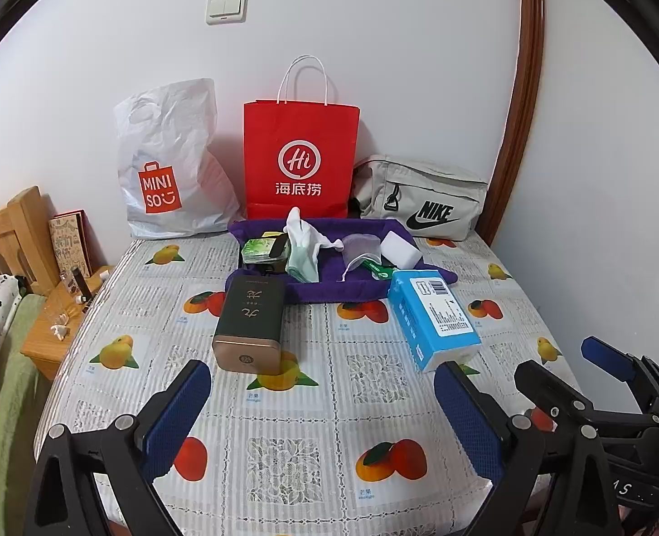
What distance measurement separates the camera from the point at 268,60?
49.2cm

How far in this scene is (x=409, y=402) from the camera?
0.314m

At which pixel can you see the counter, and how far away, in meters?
(308, 428), 0.278 meters

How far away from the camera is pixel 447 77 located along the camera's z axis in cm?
55.6

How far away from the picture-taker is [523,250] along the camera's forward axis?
0.684 m

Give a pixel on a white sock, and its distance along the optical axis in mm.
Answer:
(302, 230), 486 mm

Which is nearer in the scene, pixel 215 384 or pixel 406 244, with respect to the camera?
pixel 215 384

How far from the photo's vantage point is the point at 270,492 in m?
0.211

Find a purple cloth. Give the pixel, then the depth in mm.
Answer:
(327, 287), 425 mm

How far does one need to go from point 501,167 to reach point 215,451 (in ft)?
3.137

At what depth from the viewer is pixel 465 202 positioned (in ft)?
2.052

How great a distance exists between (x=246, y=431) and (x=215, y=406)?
49 mm

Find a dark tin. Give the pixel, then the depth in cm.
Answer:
(249, 327), 30.9 cm

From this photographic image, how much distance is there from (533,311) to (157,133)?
834 mm

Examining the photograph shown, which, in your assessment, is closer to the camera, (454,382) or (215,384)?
(454,382)

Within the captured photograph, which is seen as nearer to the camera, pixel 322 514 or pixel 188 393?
pixel 188 393

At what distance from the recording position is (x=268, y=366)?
1.035 ft

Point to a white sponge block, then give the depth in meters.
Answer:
[397,244], 0.514 meters

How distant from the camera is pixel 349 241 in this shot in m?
0.556

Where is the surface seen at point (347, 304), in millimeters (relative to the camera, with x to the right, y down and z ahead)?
(29, 59, 444)

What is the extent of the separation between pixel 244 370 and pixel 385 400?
181mm

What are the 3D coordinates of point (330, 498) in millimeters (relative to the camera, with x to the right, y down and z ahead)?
(3, 235, 213)

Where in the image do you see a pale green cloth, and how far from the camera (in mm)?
[302, 262], 449 mm
